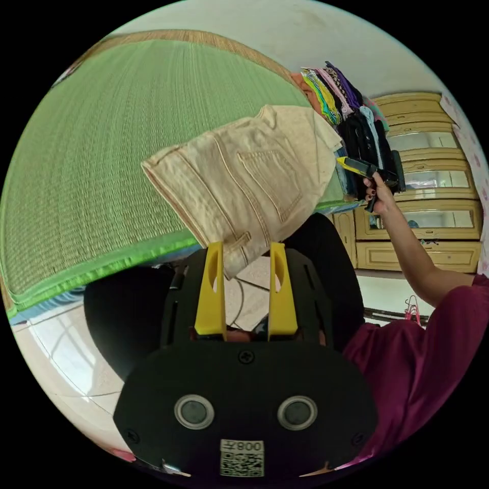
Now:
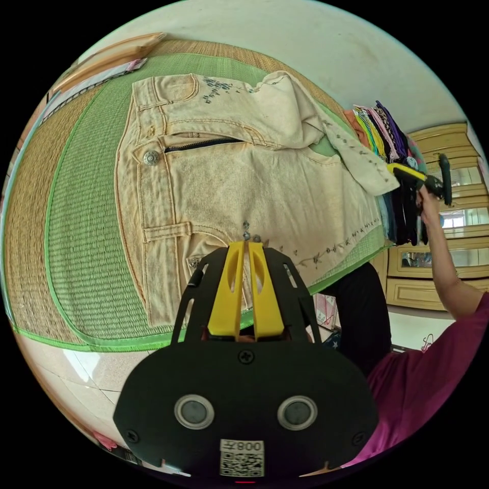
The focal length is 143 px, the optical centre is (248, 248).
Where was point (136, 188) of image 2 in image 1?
out of view
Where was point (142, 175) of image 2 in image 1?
out of view
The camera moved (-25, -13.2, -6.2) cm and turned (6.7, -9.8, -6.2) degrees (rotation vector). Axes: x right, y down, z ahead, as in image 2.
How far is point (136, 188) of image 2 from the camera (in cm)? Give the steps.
Match in image 1: out of view, so can't triangulate
Estimated depth ≈ 22.5 cm
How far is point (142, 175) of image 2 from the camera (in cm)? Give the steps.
Match in image 1: out of view, so can't triangulate
Estimated depth ≈ 22.9 cm
